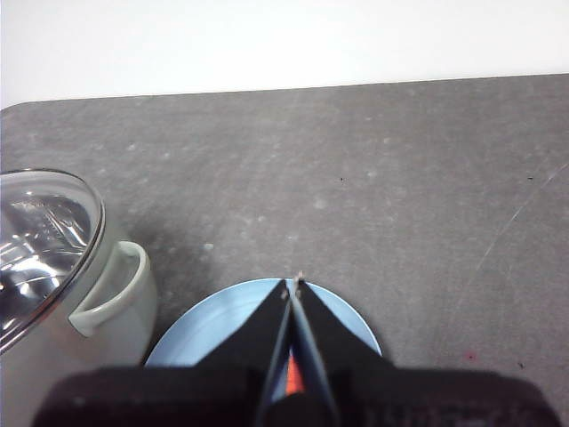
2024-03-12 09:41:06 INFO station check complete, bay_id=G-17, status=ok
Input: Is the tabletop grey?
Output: Yes, it is grey.
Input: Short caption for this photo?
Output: Gripper over a tabletop with kitchenware
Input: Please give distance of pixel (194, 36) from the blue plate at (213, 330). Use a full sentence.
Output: A string stretched from pixel (194, 36) to the blue plate at (213, 330) would measure 0.579 metres.
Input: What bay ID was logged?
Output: G-17
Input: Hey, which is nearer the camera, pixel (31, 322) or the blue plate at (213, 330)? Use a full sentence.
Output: Looking at pixel (31, 322) and the blue plate at (213, 330), what sits nearer the lens is pixel (31, 322).
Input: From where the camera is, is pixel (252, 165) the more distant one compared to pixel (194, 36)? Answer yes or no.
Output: no
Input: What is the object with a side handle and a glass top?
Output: A cooking pot
